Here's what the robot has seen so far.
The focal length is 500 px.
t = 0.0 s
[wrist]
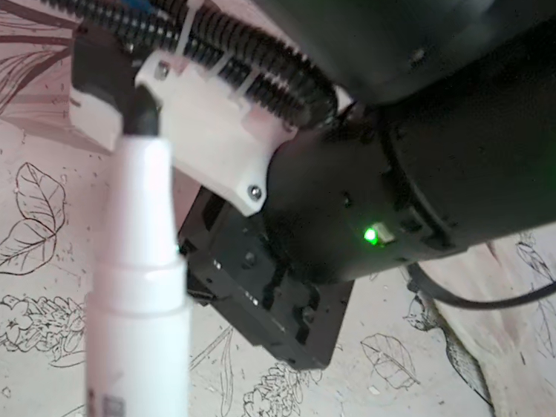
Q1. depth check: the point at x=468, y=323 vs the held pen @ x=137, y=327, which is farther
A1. the point at x=468, y=323

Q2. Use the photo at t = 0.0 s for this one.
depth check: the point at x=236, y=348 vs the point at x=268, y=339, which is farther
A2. the point at x=236, y=348

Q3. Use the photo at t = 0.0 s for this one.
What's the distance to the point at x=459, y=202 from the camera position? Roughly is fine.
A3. approximately 161 millimetres

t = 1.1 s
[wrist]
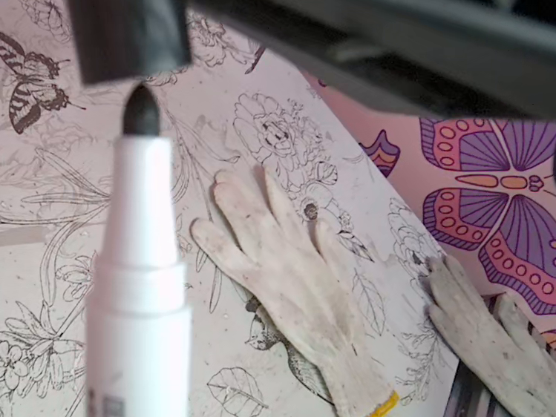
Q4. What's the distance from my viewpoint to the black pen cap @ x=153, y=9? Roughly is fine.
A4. approximately 53 millimetres

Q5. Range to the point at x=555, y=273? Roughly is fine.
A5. approximately 677 millimetres

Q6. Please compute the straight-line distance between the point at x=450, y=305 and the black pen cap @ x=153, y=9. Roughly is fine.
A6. approximately 574 millimetres

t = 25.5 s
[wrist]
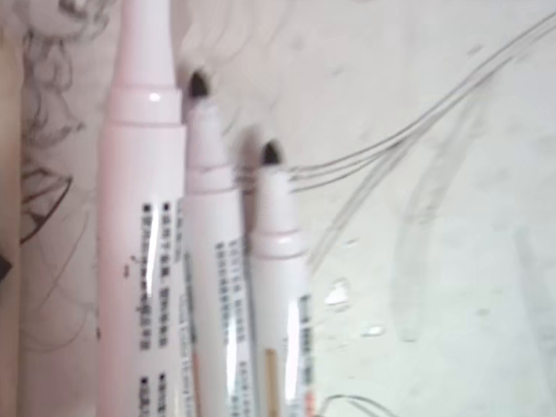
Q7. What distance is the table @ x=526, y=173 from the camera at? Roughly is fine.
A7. approximately 153 millimetres

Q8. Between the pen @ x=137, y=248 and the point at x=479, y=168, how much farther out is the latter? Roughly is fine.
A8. approximately 76 millimetres

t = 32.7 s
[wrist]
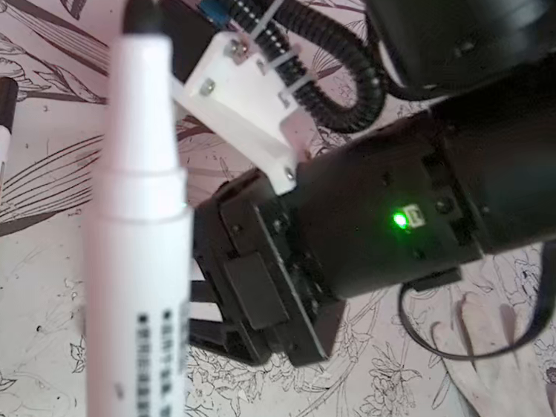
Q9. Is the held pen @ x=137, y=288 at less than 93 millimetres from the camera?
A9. yep

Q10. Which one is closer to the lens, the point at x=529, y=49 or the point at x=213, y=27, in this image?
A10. the point at x=529, y=49

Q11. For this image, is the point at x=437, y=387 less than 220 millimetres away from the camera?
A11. nope

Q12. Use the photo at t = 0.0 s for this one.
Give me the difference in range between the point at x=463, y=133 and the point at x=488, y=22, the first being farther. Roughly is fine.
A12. approximately 24 millimetres

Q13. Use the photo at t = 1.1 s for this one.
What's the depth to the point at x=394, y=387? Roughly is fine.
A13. approximately 464 millimetres

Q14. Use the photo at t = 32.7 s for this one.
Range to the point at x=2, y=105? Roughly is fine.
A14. approximately 259 millimetres

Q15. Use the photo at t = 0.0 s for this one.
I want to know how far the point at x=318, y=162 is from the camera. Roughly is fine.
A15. approximately 182 millimetres

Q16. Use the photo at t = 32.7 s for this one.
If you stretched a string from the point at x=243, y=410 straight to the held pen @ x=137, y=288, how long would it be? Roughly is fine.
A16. approximately 269 millimetres

